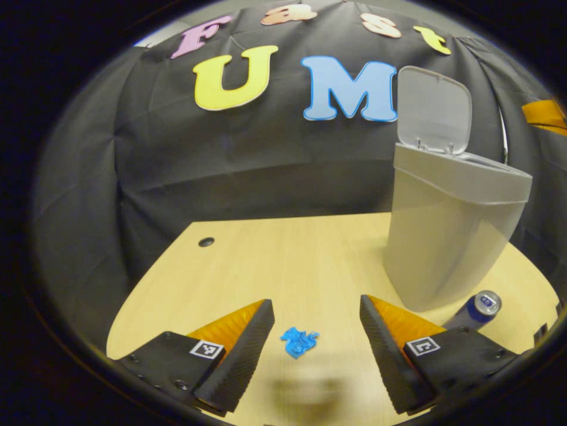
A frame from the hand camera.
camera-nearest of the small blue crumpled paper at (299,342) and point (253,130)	The small blue crumpled paper at (299,342)
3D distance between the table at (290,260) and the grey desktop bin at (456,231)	35 cm
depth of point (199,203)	69 cm
